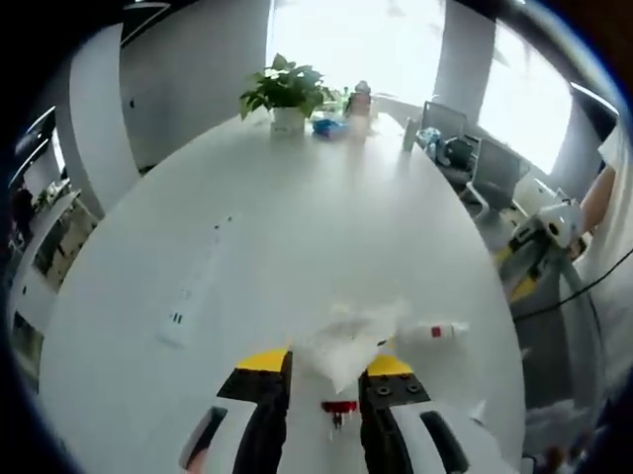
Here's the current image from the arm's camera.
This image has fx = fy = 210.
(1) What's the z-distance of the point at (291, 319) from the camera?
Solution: 10.9 in
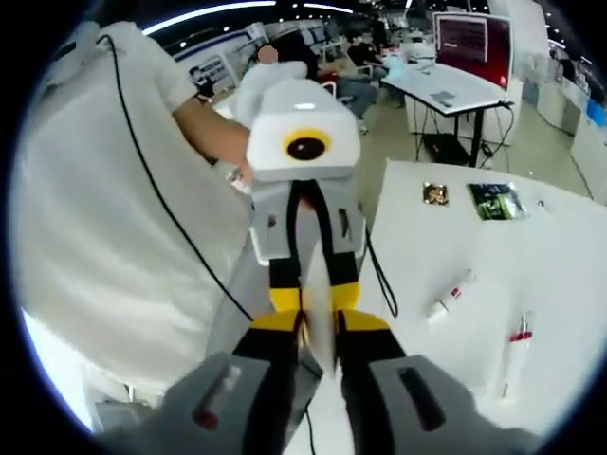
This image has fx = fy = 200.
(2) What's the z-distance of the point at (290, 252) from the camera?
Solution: 5.2 in
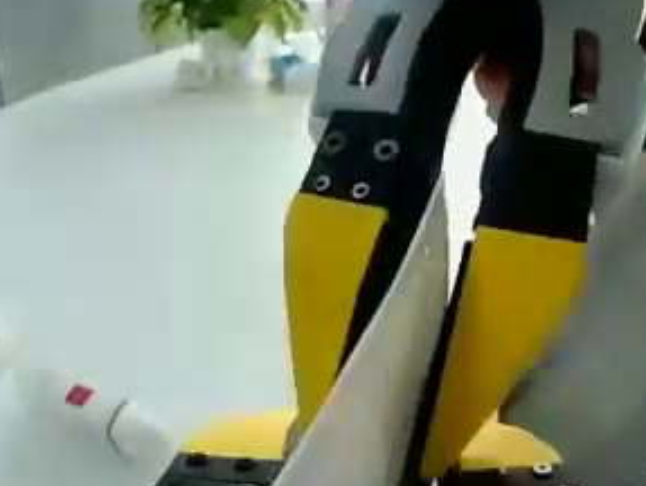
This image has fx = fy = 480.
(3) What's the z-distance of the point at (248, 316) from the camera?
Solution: 13.5 in
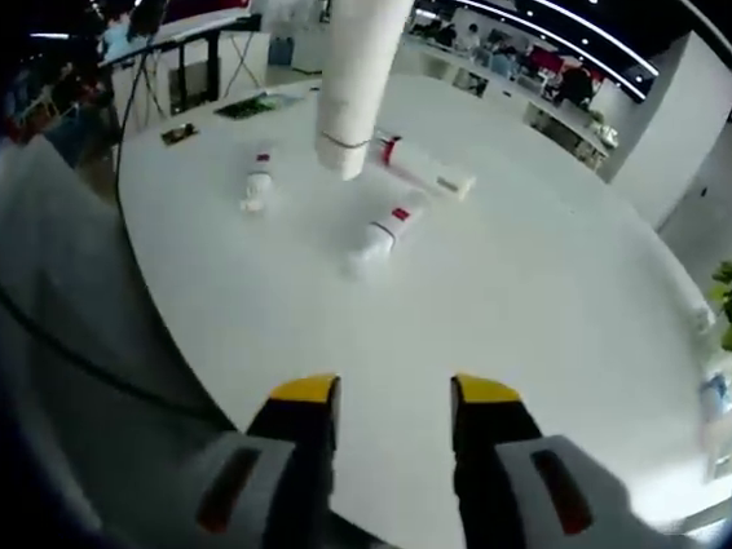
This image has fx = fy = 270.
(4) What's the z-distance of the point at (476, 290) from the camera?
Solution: 9.9 in
